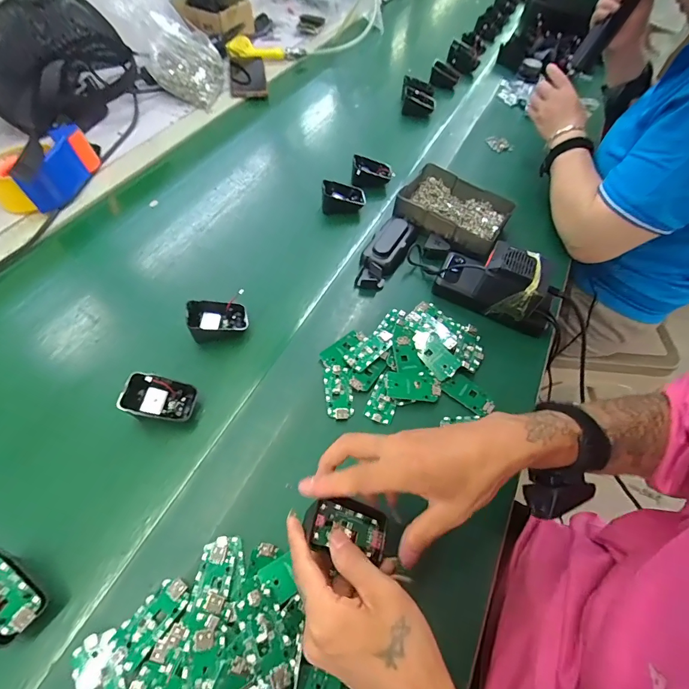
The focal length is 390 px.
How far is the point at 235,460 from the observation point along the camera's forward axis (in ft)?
1.312

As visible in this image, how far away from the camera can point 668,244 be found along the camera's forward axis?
603 mm

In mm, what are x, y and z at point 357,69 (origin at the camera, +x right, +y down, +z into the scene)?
(36, -742, 1055)

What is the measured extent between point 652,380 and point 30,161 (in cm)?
119.4

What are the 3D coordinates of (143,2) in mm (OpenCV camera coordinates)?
(-378, -642, 735)

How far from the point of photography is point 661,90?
0.571m

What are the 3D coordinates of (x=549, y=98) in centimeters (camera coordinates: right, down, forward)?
(36.5, -43.7, 69.6)

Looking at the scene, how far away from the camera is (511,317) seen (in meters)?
0.516

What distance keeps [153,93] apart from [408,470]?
0.897m

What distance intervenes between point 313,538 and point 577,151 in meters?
0.691

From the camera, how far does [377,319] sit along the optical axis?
51.3 cm

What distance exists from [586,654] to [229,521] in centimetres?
34.3

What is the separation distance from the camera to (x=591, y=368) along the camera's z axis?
84.1cm

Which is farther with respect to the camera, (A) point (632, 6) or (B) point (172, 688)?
(A) point (632, 6)

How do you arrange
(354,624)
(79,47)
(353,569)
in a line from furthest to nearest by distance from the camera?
(79,47) → (353,569) → (354,624)

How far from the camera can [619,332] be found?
72.8 cm

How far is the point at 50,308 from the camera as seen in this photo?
62.2 centimetres

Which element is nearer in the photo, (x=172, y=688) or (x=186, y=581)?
(x=172, y=688)

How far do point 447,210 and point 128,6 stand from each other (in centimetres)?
67.0

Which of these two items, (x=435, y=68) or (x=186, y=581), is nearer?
(x=186, y=581)

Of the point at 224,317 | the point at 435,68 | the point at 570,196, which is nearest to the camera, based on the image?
the point at 224,317

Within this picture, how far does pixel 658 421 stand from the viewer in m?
0.357

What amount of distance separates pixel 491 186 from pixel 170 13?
737mm
